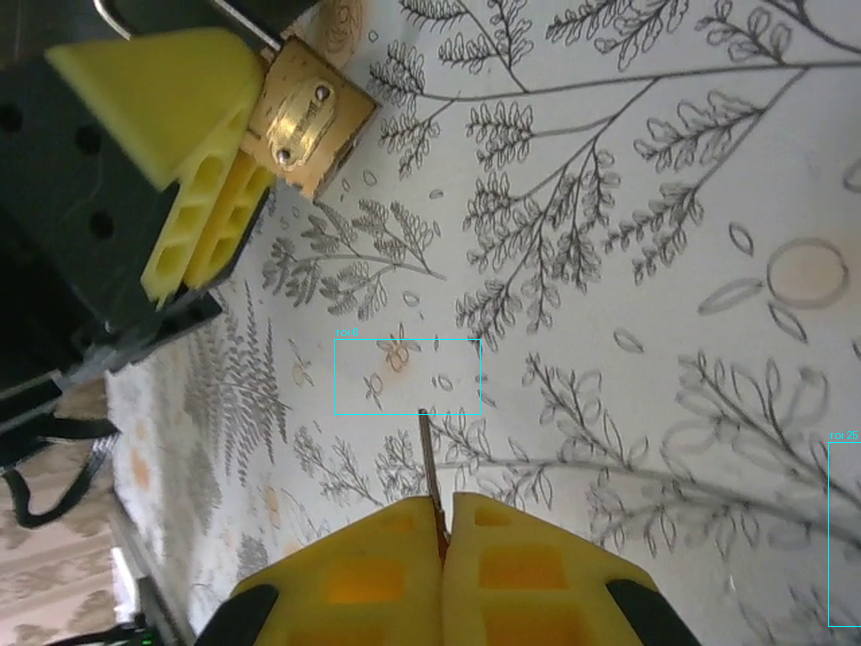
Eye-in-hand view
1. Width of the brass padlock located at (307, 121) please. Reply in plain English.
The true width of the brass padlock located at (307, 121) is 2.4 cm.
